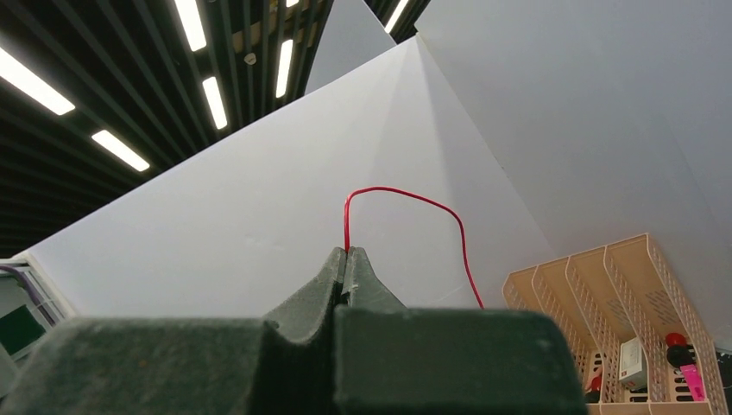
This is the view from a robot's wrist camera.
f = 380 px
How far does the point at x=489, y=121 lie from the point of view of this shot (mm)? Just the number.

982

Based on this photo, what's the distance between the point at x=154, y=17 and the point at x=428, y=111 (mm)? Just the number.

2086

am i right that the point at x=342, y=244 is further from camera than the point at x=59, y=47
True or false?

False

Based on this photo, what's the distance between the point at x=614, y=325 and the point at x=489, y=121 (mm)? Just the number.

579

